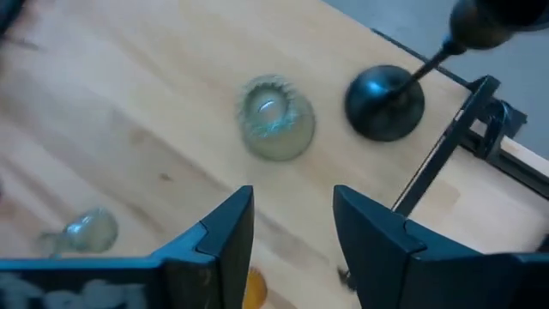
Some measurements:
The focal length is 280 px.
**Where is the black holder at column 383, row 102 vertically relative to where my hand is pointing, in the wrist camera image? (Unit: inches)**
up by 0.6 inches

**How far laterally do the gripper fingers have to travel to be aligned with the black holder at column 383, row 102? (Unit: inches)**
right by 3.2 inches

